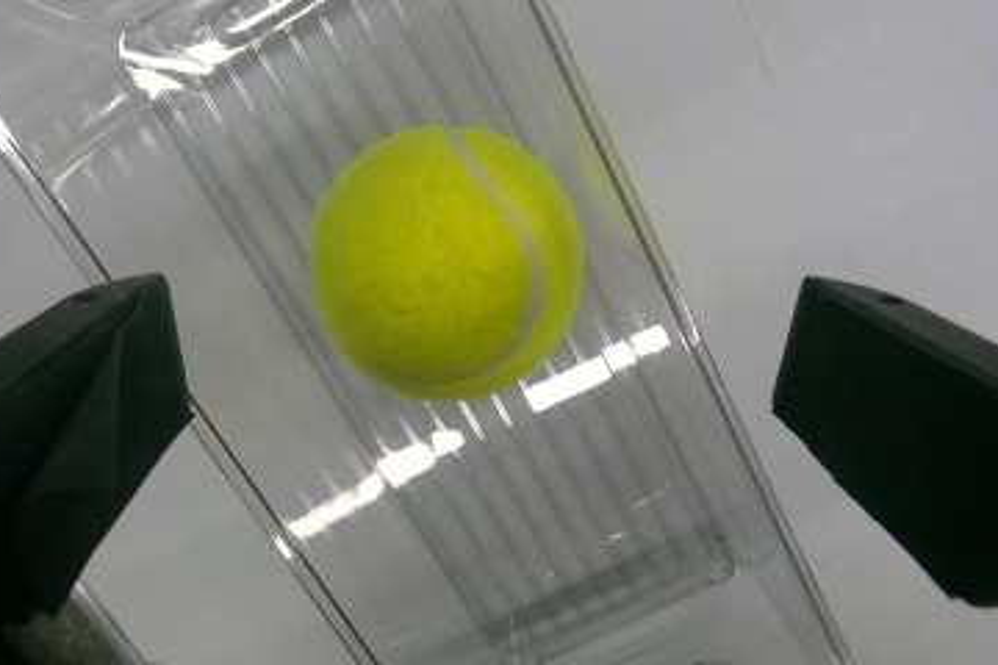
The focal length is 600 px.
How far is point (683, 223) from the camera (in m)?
0.184
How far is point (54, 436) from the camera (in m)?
0.062
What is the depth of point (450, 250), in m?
0.120
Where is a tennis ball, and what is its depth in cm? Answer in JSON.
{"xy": [447, 264], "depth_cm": 12.0}
